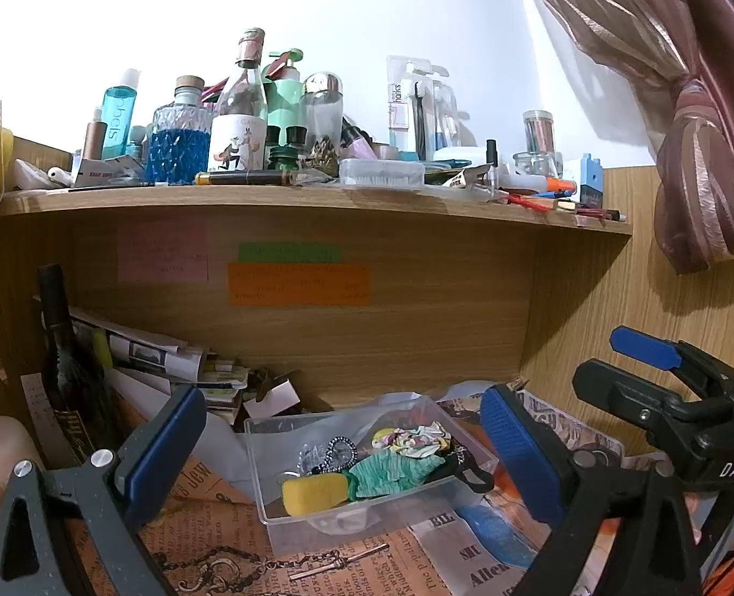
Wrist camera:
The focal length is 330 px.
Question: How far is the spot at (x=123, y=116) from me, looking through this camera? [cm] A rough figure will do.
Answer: 26 cm

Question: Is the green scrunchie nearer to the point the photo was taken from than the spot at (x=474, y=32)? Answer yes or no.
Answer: yes

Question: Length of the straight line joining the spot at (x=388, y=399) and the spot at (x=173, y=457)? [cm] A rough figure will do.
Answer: 48 cm

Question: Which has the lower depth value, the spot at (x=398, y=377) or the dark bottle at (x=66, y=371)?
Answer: the dark bottle at (x=66, y=371)

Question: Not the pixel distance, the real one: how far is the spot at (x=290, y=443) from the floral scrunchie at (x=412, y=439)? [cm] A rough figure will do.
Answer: 17 cm

